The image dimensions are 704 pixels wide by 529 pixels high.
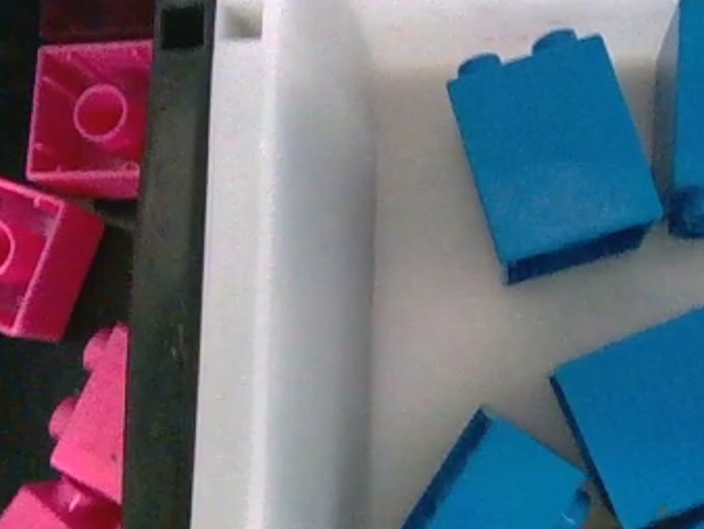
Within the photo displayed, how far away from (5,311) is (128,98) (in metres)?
0.055

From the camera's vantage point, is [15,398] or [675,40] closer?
[675,40]

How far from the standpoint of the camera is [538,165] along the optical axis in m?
0.155

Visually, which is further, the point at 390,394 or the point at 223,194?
the point at 390,394

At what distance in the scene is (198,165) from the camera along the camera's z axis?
0.122 m

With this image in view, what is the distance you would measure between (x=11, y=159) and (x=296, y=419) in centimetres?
12.9

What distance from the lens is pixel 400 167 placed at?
193 mm

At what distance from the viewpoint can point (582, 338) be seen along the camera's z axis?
0.588 feet

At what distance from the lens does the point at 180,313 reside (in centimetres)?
11.8

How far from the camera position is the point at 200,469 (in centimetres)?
11.3

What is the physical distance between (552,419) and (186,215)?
0.098m

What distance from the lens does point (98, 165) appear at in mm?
190

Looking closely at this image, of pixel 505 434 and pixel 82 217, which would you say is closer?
pixel 505 434

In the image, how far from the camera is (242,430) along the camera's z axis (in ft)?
0.370

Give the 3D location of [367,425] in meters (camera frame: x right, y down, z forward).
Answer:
(0.004, 0.036, 0.182)

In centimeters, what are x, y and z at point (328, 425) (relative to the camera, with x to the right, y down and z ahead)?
(-0.4, 2.9, 14.5)

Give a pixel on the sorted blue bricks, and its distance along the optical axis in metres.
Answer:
[692,407], 0.143 metres

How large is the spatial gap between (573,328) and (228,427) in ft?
0.310
